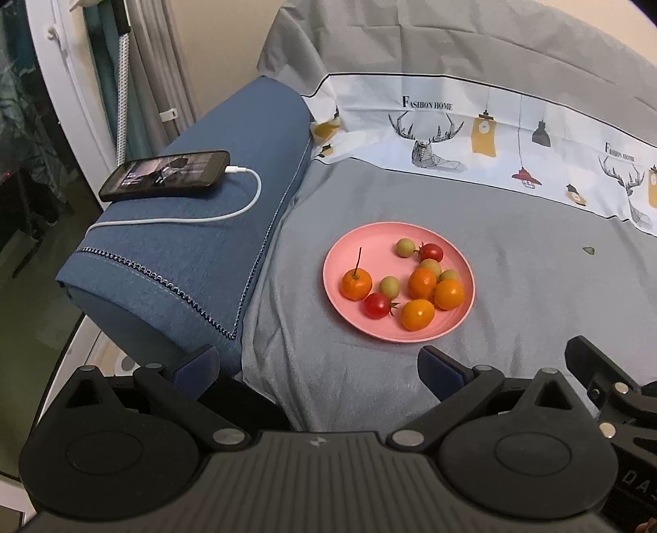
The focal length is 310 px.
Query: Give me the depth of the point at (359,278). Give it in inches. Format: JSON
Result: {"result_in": 14.5}
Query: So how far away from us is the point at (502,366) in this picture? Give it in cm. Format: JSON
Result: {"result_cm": 30.9}
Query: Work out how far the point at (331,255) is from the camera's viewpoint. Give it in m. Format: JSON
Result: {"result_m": 0.409}
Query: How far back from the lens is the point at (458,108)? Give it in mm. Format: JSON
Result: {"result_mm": 587}
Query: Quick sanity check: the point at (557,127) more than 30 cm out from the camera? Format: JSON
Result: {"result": true}
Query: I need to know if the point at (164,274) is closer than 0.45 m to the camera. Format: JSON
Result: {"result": true}
